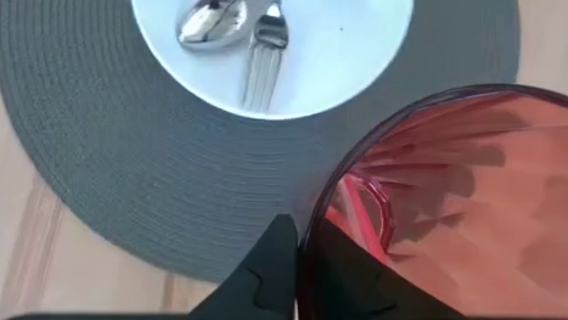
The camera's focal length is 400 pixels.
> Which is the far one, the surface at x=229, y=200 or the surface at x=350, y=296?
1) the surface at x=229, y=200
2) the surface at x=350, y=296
1) the surface at x=229, y=200
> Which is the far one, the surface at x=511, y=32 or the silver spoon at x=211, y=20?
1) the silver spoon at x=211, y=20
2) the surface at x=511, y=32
2) the surface at x=511, y=32
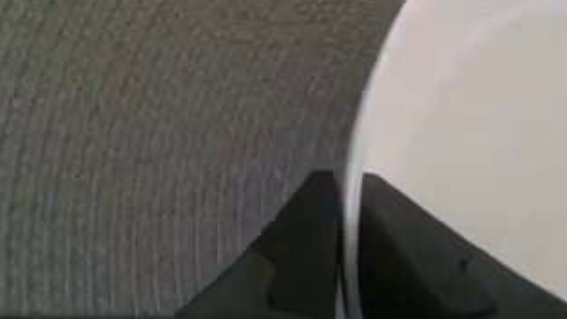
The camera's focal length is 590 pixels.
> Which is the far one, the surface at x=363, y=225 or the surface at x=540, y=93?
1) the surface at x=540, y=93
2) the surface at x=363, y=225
1) the surface at x=540, y=93
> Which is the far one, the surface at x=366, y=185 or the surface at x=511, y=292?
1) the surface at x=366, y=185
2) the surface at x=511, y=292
1) the surface at x=366, y=185
